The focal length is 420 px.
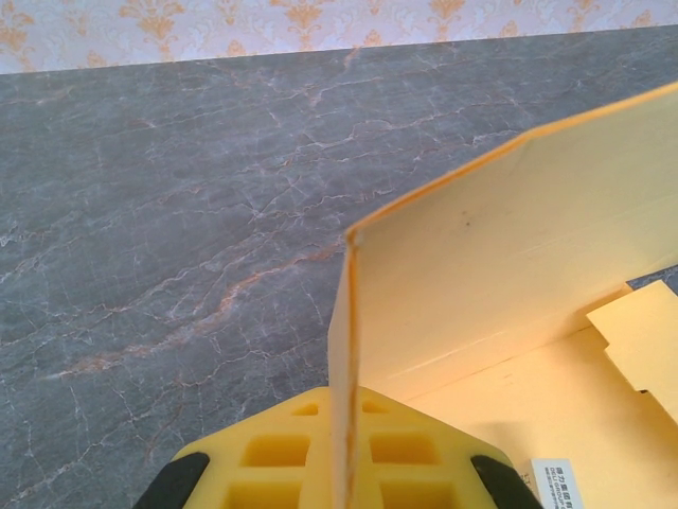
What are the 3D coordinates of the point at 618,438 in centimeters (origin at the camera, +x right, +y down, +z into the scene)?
(12.6, 8.1, 18.2)

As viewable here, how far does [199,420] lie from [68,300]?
4.49 inches

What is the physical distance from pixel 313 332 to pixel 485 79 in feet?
0.935

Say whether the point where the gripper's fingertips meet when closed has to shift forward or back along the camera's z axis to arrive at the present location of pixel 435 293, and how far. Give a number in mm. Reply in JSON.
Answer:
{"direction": "forward", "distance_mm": 22}

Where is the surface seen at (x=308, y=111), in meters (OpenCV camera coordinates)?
(-0.021, -0.119, 0.346)

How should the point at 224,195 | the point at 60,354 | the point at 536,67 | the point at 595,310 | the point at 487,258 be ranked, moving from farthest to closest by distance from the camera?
the point at 536,67 → the point at 224,195 → the point at 60,354 → the point at 595,310 → the point at 487,258

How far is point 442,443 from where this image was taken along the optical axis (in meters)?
0.068

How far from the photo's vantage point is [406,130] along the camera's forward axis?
32.7cm

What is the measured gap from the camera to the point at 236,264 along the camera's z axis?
254mm

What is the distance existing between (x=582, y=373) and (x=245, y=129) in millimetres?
282

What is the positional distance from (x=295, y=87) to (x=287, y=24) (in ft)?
0.290

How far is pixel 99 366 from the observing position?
0.217 metres

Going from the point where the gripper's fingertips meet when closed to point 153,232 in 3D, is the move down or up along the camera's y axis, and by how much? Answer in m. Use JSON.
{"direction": "up", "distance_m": 0.050}

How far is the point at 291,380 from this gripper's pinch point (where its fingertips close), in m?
0.122

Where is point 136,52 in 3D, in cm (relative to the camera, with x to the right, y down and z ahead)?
(-20.0, -20.5, 41.7)

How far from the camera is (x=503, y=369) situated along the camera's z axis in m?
0.205

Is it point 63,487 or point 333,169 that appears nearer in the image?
point 63,487

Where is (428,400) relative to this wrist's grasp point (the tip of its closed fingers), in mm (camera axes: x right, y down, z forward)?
(44, 35, 106)

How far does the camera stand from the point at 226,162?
31.1 cm

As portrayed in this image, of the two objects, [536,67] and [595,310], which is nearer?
[595,310]

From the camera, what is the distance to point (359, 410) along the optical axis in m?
0.079

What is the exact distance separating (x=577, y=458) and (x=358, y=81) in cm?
32.2

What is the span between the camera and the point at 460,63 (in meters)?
0.386

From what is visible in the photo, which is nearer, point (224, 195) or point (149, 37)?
point (224, 195)

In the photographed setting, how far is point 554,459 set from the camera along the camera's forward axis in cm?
15.6

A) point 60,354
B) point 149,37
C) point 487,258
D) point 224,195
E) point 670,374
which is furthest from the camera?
point 149,37

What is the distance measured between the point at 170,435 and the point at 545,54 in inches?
17.17
